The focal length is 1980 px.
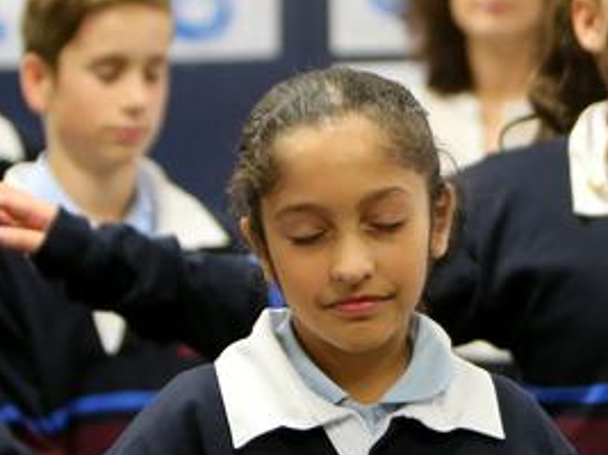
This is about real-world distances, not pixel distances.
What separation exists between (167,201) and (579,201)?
3.01ft

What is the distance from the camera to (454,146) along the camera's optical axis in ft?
11.3

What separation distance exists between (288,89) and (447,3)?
1.86 meters

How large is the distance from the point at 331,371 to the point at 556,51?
959mm

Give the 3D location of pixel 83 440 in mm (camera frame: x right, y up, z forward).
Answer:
(-320, -309, 2864)

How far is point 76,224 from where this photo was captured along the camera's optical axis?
2467mm

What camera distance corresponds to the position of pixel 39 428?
9.36ft

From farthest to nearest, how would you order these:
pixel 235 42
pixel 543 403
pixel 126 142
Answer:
pixel 235 42
pixel 126 142
pixel 543 403

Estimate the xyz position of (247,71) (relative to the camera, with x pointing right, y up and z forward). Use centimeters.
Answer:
(-13, 37, 465)

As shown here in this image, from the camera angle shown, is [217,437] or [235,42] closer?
[217,437]

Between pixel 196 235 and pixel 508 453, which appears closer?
pixel 508 453

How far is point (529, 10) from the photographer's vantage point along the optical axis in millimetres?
3535

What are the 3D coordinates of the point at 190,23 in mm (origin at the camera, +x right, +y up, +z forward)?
(-264, 473, 4614)

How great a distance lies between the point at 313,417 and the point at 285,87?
33 centimetres

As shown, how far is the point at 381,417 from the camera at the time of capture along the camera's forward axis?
1.83m

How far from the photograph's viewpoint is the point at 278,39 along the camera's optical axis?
4.66m

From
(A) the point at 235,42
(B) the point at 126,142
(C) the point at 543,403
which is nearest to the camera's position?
(C) the point at 543,403

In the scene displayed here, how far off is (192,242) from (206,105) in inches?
63.0

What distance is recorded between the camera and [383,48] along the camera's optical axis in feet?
15.5

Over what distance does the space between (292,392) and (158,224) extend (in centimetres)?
130

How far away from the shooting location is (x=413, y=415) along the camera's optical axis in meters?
1.82

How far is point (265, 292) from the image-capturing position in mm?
2528

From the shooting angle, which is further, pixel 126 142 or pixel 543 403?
pixel 126 142
